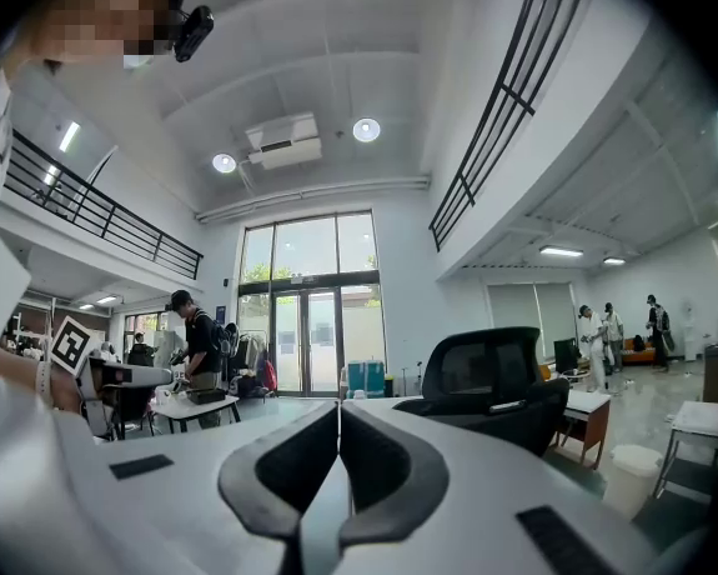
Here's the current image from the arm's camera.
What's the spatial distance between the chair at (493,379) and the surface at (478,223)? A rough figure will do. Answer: around 247 centimetres
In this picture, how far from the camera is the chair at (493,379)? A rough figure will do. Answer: around 32 centimetres
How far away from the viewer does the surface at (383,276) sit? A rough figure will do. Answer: around 406 centimetres
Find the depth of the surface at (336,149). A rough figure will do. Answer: around 399 centimetres
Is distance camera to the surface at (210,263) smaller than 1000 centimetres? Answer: yes
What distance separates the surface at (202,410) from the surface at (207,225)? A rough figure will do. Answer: around 568 centimetres
